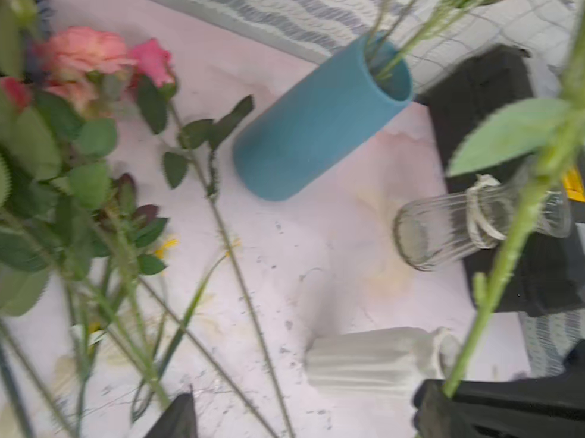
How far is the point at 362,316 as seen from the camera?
0.537 metres

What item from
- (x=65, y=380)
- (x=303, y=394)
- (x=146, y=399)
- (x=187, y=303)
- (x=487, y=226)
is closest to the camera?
(x=65, y=380)

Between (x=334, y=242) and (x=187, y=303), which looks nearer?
(x=187, y=303)

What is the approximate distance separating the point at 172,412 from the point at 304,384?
0.399 m

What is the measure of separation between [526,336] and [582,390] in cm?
68.3

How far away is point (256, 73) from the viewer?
54.1 centimetres

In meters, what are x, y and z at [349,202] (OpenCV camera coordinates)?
(0.083, -0.024, 0.577)

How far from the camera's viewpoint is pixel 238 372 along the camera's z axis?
1.392 feet

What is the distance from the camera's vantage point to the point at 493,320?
0.702 meters

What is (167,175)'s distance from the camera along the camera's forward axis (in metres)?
0.399

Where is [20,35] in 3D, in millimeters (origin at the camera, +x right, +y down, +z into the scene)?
(-220, -141, 325)

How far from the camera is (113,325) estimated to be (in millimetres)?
372

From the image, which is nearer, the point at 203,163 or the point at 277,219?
the point at 203,163

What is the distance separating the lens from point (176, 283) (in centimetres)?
41.1

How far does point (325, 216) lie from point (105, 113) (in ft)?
0.962

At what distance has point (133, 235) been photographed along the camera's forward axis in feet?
1.231

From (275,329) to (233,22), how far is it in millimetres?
395

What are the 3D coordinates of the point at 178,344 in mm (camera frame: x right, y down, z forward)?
(-108, 111, 398)

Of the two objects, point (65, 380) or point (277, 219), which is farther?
point (277, 219)

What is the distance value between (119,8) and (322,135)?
282mm

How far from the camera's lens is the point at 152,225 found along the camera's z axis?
1.274 ft

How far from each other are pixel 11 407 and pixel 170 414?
0.309 metres

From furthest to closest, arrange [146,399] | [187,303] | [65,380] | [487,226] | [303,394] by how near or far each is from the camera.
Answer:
[487,226] > [303,394] > [187,303] > [146,399] > [65,380]
